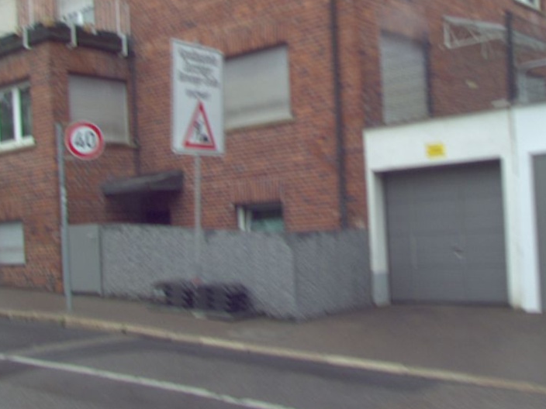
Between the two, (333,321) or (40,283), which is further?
(40,283)

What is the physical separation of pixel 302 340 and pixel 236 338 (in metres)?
0.85

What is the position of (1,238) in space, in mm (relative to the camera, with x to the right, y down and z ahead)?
(-5686, 690, 16186)

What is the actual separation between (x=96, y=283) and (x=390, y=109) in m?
6.00

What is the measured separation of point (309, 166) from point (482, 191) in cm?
300

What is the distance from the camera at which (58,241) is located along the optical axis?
14.6 m

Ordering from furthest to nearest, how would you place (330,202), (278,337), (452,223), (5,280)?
(5,280), (330,202), (452,223), (278,337)

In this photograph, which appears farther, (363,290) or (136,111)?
(136,111)

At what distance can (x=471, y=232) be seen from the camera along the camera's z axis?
1166cm

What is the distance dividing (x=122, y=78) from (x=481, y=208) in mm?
8128

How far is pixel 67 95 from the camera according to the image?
49.2 ft

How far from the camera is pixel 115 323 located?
11.0 meters

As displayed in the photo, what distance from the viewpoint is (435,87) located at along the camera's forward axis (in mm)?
14376

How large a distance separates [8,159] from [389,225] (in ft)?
26.1

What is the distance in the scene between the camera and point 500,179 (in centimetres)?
1135

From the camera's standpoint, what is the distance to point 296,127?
1333 centimetres

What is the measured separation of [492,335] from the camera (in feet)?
30.6

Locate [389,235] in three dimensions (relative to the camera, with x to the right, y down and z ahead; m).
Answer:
(1.91, 0.49, 12.61)

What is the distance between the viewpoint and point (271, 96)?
13875 millimetres

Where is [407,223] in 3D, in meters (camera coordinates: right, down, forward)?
(2.16, 0.30, 12.41)

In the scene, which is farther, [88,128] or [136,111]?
[136,111]

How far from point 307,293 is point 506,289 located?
2.94m

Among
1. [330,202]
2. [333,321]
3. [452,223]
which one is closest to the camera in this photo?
[333,321]
